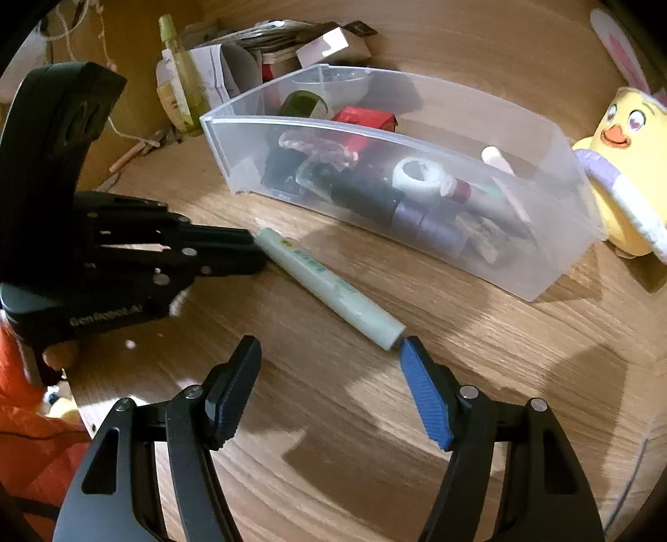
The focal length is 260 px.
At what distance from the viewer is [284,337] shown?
13.4 cm

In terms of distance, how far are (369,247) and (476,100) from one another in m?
0.18

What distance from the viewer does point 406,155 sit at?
0.10 metres

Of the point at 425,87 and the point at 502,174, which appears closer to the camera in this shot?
the point at 502,174

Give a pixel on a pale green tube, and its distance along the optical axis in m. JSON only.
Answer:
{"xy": [329, 284], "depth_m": 0.134}

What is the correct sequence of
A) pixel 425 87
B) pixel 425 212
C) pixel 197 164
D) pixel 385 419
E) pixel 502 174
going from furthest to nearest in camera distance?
pixel 197 164 > pixel 425 87 > pixel 425 212 > pixel 385 419 > pixel 502 174

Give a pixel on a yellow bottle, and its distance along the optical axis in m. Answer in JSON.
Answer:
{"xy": [184, 77], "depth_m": 0.237}

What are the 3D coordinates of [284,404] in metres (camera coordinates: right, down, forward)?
(-0.022, 0.062, 0.115)

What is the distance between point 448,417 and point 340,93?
0.982ft

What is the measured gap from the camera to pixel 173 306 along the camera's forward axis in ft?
0.50

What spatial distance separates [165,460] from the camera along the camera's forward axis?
95mm

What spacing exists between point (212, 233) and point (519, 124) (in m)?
0.27

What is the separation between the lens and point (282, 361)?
0.13 meters

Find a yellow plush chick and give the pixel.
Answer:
(625,167)

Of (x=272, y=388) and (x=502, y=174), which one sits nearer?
(x=502, y=174)

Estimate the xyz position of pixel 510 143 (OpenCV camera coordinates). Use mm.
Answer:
(172, -127, 176)

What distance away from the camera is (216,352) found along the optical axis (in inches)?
5.20

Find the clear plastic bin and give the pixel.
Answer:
(375, 134)

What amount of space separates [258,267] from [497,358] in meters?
0.15

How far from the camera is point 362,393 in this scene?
0.12 meters

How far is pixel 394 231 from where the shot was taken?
0.15m
